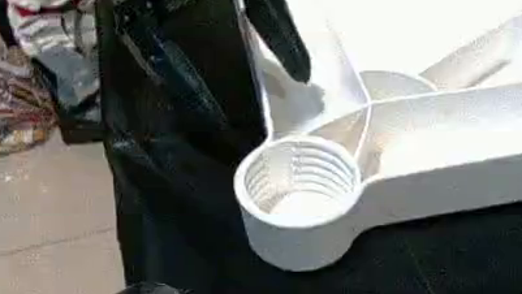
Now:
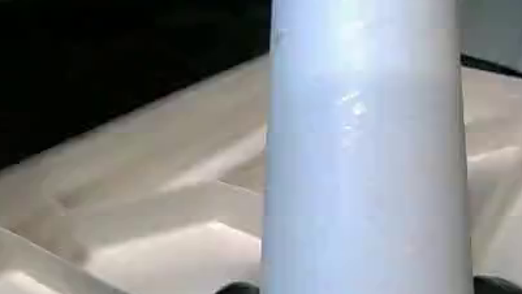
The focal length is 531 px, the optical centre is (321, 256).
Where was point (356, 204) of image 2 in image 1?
out of view
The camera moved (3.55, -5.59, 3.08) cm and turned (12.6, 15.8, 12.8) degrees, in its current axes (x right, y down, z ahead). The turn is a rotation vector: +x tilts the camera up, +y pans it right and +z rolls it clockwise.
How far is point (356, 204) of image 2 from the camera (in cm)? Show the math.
Same point in image 1: out of view, so can't triangulate
Depth by eye ≈ 8.9 cm
